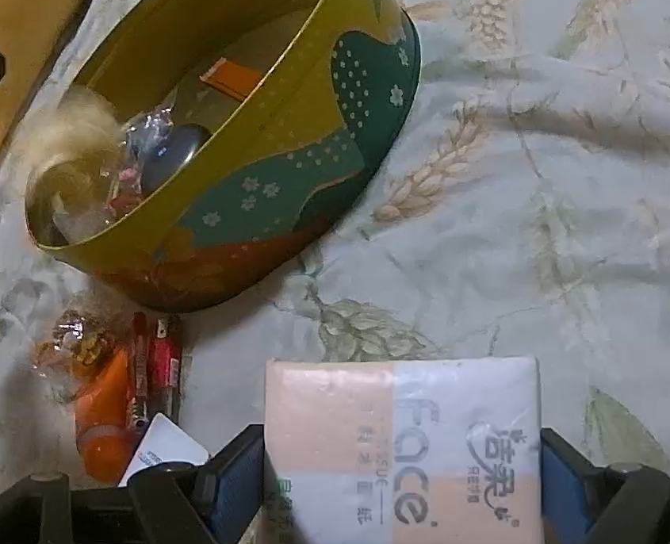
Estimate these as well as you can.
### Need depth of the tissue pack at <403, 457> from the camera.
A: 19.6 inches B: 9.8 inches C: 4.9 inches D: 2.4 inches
C

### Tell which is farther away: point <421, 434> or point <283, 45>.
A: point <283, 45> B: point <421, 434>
A

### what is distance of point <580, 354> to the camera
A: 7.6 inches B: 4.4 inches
A

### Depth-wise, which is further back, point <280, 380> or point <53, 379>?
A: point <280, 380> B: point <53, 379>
B

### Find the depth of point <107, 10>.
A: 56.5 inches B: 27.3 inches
B

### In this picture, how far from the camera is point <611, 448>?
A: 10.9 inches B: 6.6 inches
B

